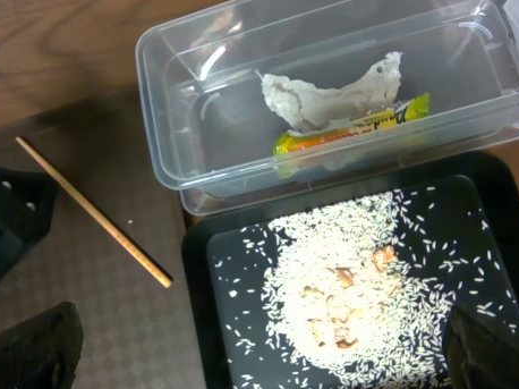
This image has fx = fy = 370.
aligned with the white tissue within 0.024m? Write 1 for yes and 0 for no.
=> 0
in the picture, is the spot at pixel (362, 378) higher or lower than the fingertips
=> lower
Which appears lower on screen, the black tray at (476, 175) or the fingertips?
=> the fingertips
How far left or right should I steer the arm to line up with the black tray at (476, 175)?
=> 0.188m right
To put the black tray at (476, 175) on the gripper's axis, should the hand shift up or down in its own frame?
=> down
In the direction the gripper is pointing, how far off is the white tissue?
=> 0.265m
